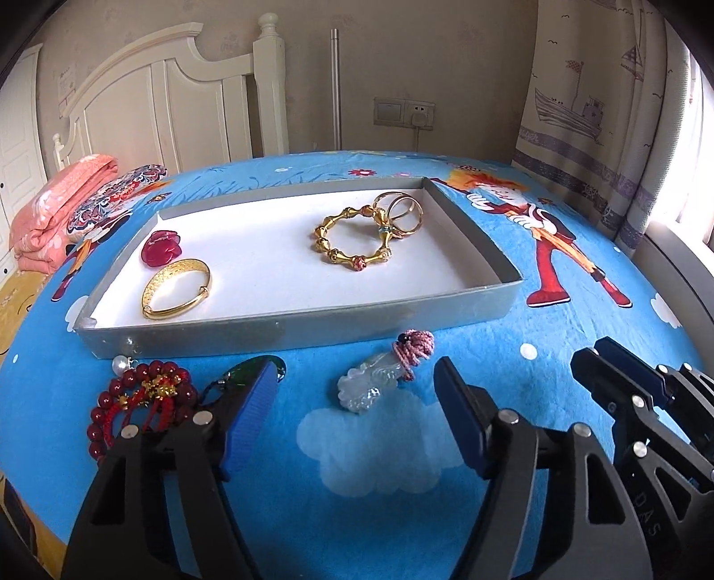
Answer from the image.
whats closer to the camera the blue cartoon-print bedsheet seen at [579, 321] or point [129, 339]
Point [129, 339] is closest.
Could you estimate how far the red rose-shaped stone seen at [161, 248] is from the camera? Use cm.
I'd say 19.3 cm.
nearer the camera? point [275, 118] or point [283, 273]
Should be point [283, 273].
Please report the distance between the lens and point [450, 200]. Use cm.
22.1 cm or so.
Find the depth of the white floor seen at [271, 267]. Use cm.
That's 19.7 cm.
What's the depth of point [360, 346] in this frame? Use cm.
About 14.9 cm from the camera.
